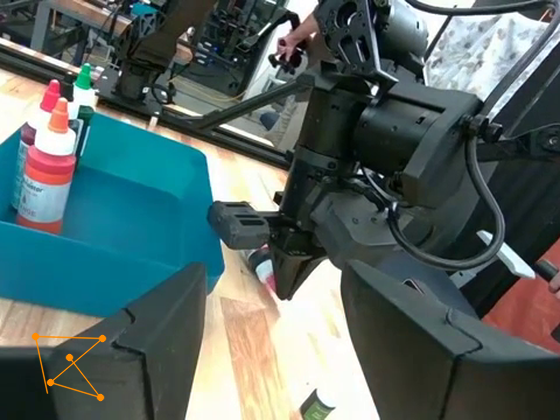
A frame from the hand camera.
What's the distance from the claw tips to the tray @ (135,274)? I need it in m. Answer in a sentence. The gap from the gripper tips to the tray @ (135,274) is around 0.172 meters.
